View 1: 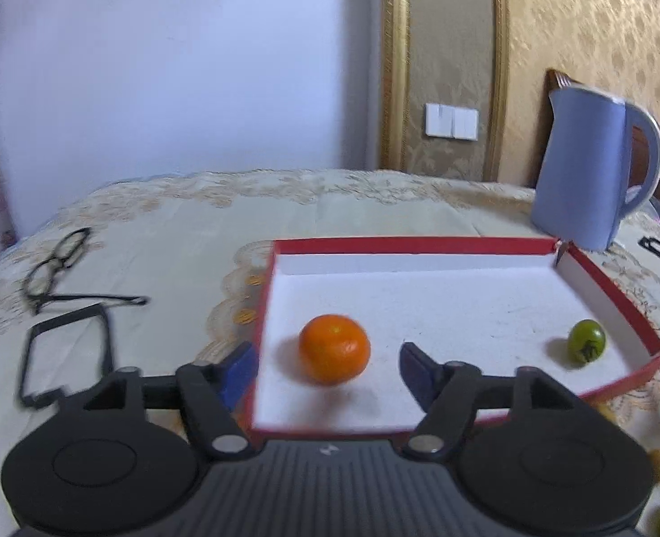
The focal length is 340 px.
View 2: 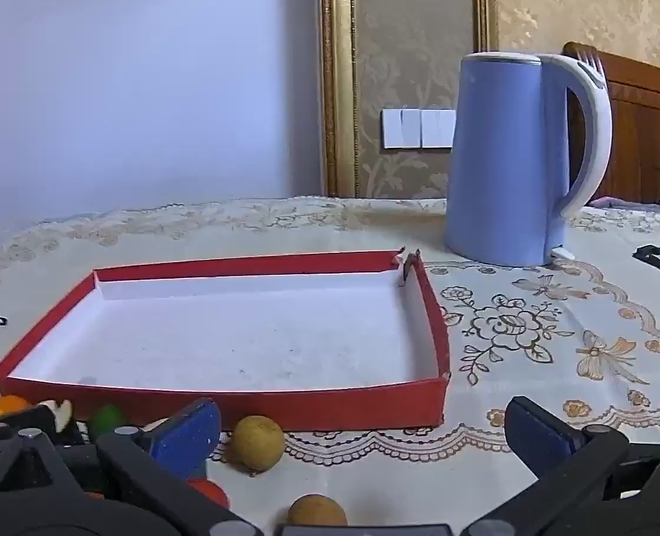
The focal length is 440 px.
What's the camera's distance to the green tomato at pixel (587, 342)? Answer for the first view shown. 0.185 metres.
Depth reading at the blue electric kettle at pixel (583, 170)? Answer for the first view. 0.343 metres.
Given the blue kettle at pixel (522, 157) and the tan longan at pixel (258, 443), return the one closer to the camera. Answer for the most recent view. The tan longan.
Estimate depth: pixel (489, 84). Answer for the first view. 0.776 metres.
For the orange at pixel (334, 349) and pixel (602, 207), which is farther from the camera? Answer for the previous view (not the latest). Pixel (602, 207).
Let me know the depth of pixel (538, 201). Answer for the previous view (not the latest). 0.432 metres.
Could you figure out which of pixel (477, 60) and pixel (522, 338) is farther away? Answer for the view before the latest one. Pixel (477, 60).
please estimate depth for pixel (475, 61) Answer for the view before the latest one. 0.738 metres.
